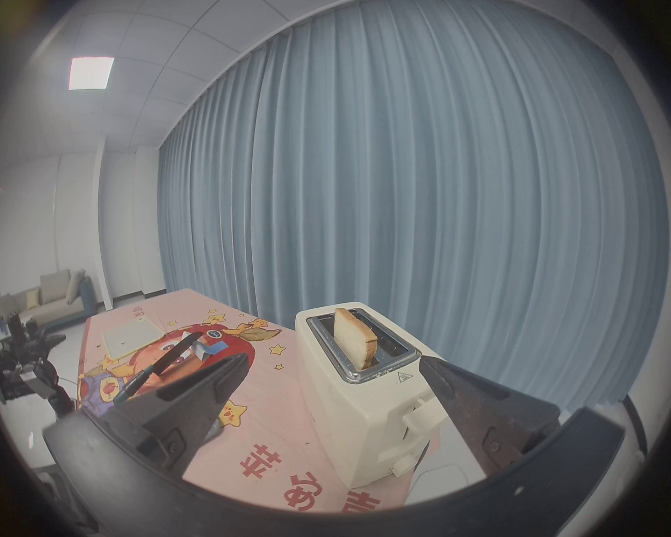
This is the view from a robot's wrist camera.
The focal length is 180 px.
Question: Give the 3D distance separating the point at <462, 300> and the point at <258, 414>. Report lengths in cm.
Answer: 87.4

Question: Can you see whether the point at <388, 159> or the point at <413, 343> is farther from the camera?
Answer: point at <388, 159>

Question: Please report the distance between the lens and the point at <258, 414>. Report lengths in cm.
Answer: 24.0

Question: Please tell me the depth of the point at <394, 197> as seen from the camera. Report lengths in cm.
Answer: 81.7

